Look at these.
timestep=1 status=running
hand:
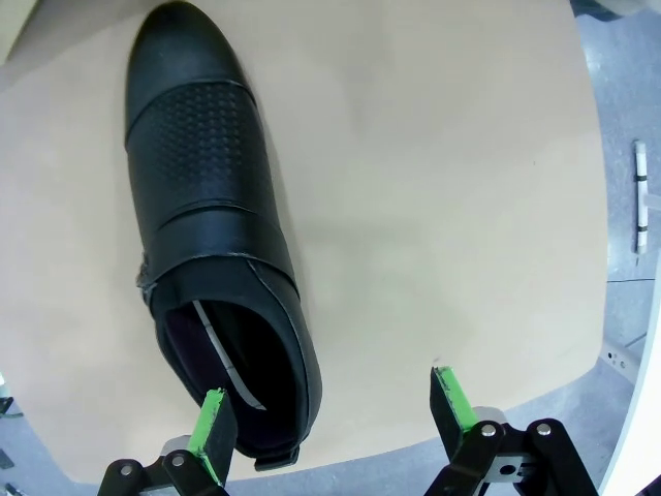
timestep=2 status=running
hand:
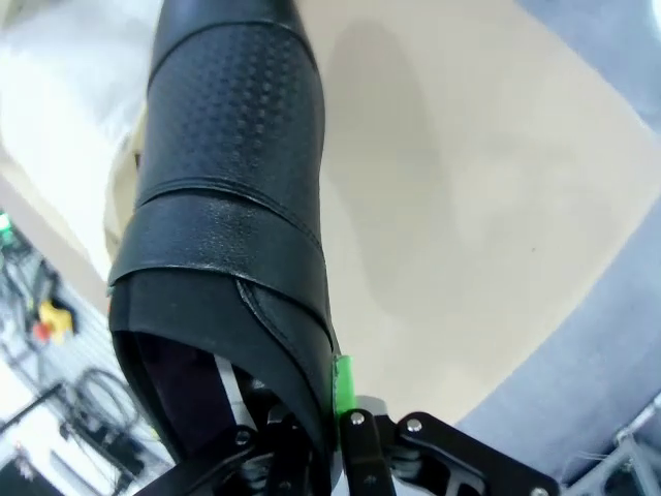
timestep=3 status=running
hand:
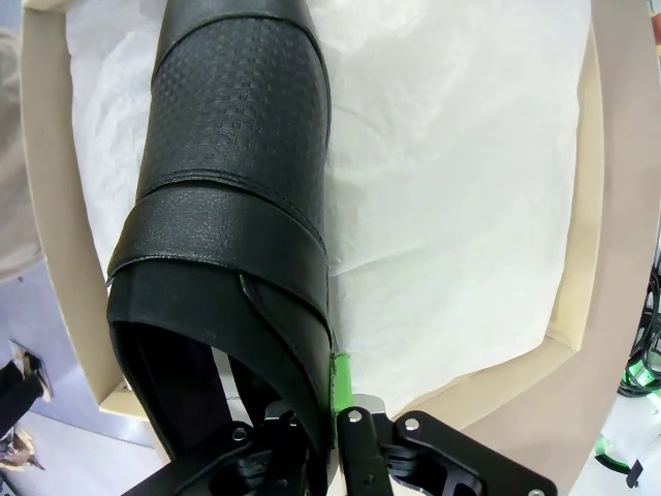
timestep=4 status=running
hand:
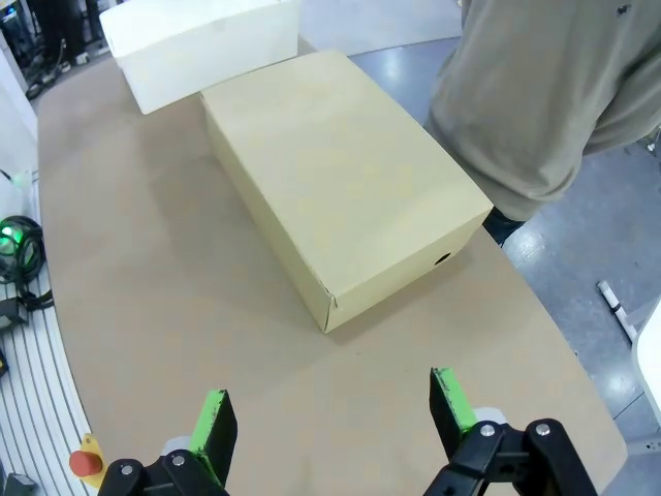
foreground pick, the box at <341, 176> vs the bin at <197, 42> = box
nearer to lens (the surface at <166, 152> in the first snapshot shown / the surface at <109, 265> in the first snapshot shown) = surface at <166, 152> in the first snapshot shown
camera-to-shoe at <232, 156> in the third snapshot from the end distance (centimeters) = 9.7
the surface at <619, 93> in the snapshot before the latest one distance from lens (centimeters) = 19.8
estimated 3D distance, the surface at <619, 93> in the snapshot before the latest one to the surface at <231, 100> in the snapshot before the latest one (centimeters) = 27.7
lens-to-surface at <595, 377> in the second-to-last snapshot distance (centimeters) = 26.9
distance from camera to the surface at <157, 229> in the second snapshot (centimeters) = 8.7
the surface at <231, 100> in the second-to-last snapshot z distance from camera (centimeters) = 9.8
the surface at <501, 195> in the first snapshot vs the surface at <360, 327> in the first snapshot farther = surface at <360, 327> in the first snapshot
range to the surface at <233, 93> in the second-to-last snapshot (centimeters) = 9.9
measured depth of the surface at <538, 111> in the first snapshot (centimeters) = 19.9
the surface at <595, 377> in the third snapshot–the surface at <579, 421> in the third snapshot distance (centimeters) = 5.4
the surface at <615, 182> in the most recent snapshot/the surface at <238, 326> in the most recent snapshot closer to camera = surface at <238, 326> in the most recent snapshot
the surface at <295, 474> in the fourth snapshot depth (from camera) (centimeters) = 35.0
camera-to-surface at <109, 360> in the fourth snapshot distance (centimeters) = 41.3
